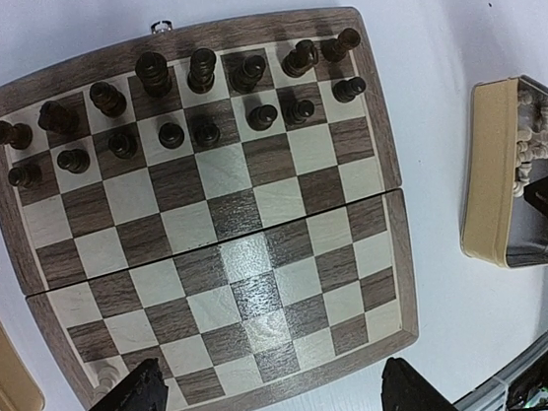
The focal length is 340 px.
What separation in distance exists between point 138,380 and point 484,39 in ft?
1.331

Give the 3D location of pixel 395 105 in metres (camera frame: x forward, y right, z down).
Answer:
(0.264, 0.103, -0.084)

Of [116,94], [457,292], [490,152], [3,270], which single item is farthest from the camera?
[457,292]

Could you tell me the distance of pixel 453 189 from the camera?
0.948ft

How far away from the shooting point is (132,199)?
0.198 meters

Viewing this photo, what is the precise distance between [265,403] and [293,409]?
5.2 centimetres

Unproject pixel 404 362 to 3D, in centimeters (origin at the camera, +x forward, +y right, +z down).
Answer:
(8.6, 3.8, 4.6)

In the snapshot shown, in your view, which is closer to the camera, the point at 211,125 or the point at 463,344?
the point at 211,125

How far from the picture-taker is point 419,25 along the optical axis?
262 millimetres

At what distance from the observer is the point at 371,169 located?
0.235m

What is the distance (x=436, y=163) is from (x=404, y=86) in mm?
75

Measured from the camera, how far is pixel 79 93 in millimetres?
182

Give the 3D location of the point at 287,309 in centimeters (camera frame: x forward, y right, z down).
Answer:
(23.2, 0.9, 7.5)

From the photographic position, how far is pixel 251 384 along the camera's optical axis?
23.3 centimetres

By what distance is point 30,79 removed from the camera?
17.2cm

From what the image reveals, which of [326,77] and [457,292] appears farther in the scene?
[457,292]

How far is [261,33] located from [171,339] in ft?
0.717

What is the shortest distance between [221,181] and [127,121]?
0.234 ft

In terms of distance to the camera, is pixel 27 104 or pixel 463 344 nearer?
pixel 27 104

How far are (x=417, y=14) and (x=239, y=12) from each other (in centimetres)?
16.8

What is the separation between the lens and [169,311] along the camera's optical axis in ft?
0.692

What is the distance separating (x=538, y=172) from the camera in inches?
12.71

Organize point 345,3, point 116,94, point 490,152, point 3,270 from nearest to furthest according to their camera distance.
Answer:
point 116,94 → point 3,270 → point 345,3 → point 490,152
